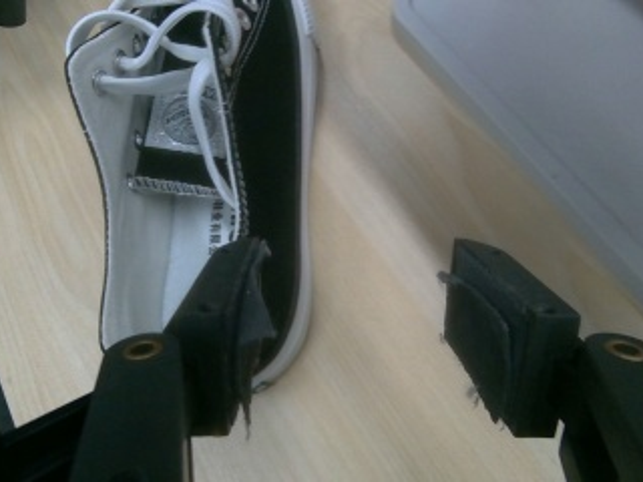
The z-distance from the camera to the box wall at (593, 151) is 19 centimeters.
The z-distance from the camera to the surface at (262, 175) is 18 centimeters.
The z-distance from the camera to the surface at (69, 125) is 25 centimeters.
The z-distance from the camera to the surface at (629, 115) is 20 centimeters.
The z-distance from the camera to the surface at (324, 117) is 22 centimeters.
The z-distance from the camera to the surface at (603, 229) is 18 centimeters.
